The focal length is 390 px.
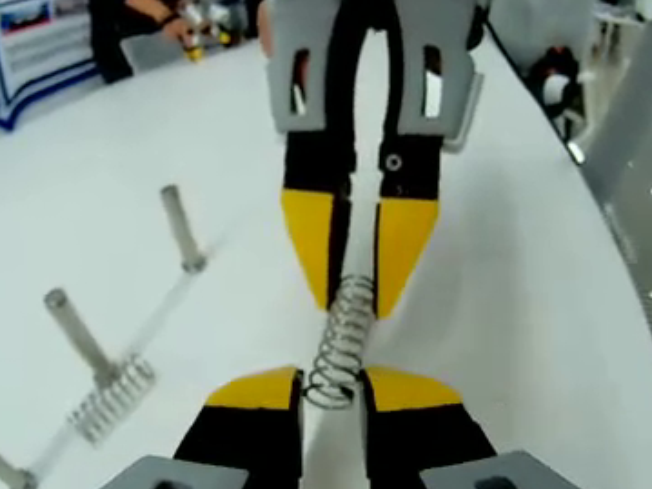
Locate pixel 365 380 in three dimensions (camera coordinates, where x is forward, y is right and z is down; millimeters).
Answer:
(109, 12, 40)

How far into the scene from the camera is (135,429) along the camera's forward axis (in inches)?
5.76

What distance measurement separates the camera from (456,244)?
0.234 m

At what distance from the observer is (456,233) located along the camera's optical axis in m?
0.243

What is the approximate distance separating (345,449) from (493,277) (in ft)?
0.413

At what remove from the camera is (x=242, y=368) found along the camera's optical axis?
176 mm

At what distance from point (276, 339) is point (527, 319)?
0.128m

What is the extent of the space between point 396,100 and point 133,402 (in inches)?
6.95

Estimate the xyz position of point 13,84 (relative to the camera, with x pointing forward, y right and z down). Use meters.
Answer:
(1.458, -1.729, -0.794)

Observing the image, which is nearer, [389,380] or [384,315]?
[389,380]

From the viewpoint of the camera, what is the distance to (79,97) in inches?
74.80

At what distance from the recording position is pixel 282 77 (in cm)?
13.6

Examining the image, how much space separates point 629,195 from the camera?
0.238 meters

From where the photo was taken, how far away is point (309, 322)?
0.196m

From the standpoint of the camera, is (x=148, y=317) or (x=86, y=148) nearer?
(x=148, y=317)

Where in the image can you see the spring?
[344, 331]

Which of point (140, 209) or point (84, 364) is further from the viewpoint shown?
point (140, 209)

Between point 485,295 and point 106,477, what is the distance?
0.206 m
